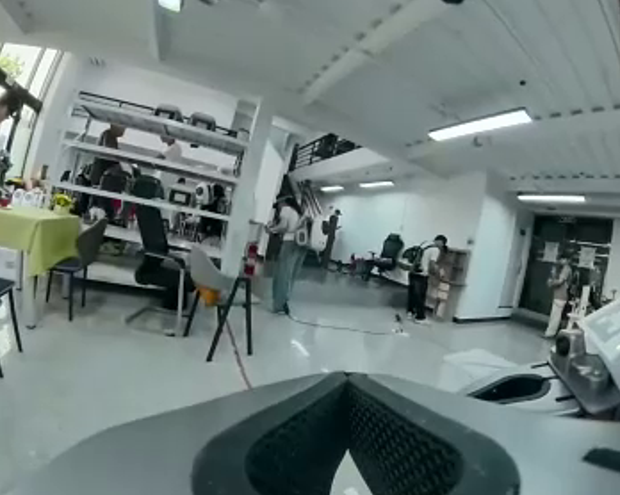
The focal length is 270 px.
Please report the distance between the lens and the point at x=296, y=34.
[A] 3.8 ft
[B] 7.2 ft
[C] 13.7 ft
[D] 2.0 ft
=> B
Please report the distance between the lens and the point at x=469, y=173.
[A] 23.6 ft
[B] 8.2 ft
[C] 4.8 ft
[D] 13.9 ft
=> D
Please report the distance between the lens and the point at x=111, y=246.
[A] 9.5 ft
[B] 4.6 ft
=> A
Please report the distance between the lens and the point at x=505, y=239.
[A] 6.7 ft
[B] 1.4 ft
[C] 14.6 ft
[D] 3.1 ft
=> C
Please report the distance between the lens and the point at x=155, y=328.
[A] 6.6 ft
[B] 11.9 ft
[C] 3.7 ft
=> A
Please report the distance between the lens and the point at x=380, y=357.
[A] 14.7 ft
[B] 4.0 ft
[C] 7.7 ft
[D] 28.1 ft
=> C
What's the camera's distance to the point at x=467, y=267?
[A] 7.1 ft
[B] 3.8 ft
[C] 13.3 ft
[D] 24.8 ft
=> C
